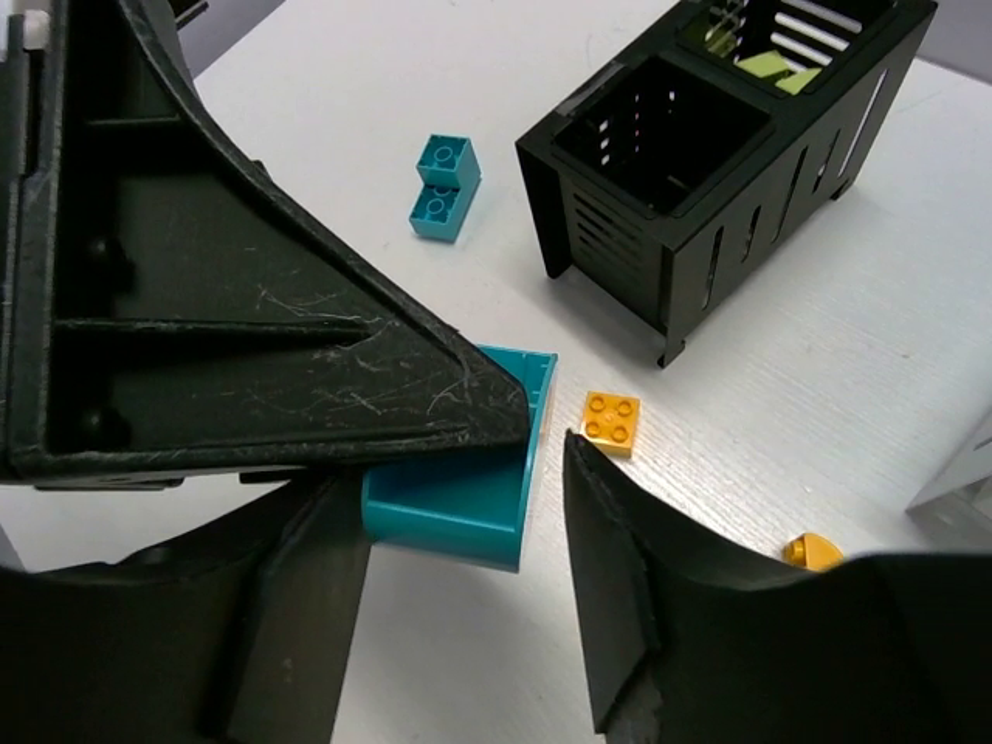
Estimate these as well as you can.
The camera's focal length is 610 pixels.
### Suppose the cyan lego at pixel <450, 163> got nudged directly toward the yellow lego at pixel <611, 414>. Would it move to the right or left in the image?
right

### To swap the cyan lego at pixel <450, 163> and the yellow lego at pixel <611, 414>, which way should someone at the camera slide the yellow lego at pixel <611, 414>, left or right?
left

